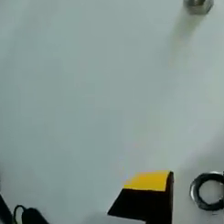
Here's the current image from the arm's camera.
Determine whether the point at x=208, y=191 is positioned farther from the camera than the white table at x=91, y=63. no
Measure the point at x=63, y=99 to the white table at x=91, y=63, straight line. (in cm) 5.6
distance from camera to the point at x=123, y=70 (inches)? 8.1
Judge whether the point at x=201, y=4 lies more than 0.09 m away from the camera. yes
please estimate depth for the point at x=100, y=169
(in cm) 19.9
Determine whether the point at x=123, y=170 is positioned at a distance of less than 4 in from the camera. no
